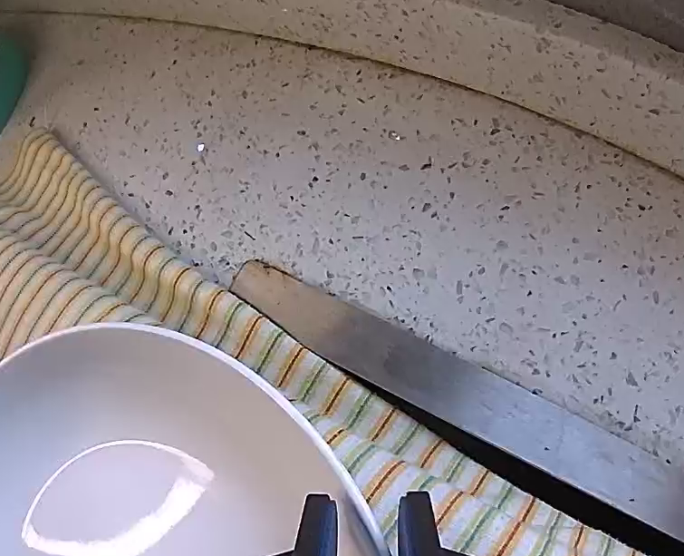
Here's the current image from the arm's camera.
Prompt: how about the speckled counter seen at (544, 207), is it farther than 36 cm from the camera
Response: No.

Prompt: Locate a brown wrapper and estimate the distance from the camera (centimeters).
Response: Not visible.

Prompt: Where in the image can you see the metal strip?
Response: (544, 424)

